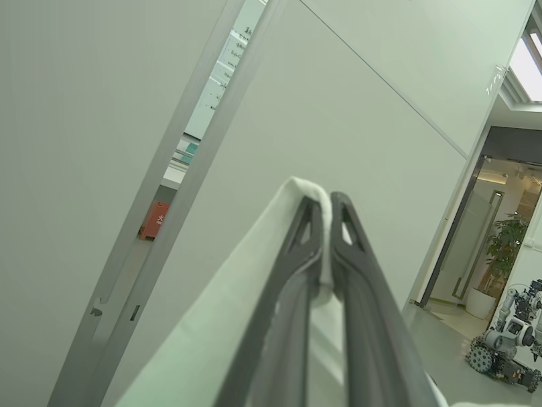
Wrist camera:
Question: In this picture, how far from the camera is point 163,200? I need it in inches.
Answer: Approx. 27.8 inches

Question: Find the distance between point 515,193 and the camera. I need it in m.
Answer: Approx. 3.795 metres

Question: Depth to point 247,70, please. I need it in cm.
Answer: Approx. 69.7 centimetres

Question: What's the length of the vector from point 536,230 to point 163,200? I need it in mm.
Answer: Approx. 4327 millimetres

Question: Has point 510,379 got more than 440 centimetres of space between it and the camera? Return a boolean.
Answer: False

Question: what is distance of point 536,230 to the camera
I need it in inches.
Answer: Approx. 135.7 inches

